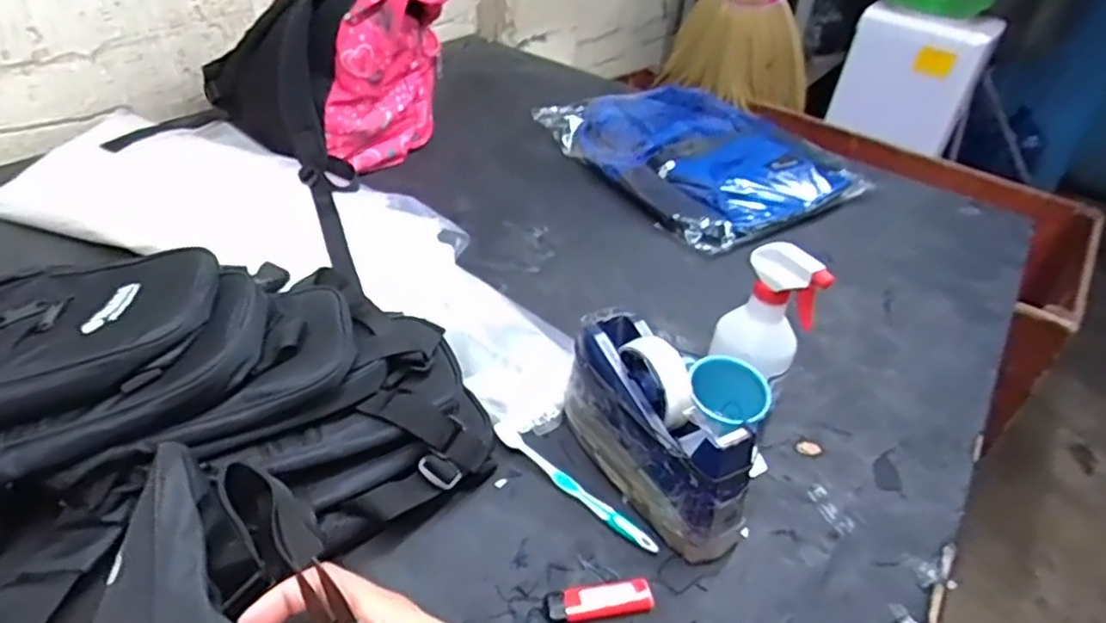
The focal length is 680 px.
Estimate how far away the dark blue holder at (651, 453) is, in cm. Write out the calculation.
Edges: (575, 346), (745, 524)
Real span across the line of sight ≈ 21.6 cm
Span in the image = sqrt((745 - 575)^2 + (524 - 346)^2) = 246 px
Depth = focal length * real span / span in the image = 680 * 21.6 / 246 = 59.7 cm
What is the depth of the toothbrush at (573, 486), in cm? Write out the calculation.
Edges: (497, 424), (655, 553)
Real span across the line of sight ≈ 17.9 cm
Span in the image = sqrt((655 - 497)^2 + (553 - 424)^2) = 204 px
Depth = focal length * real span / span in the image = 680 * 17.9 / 204 = 59.7 cm
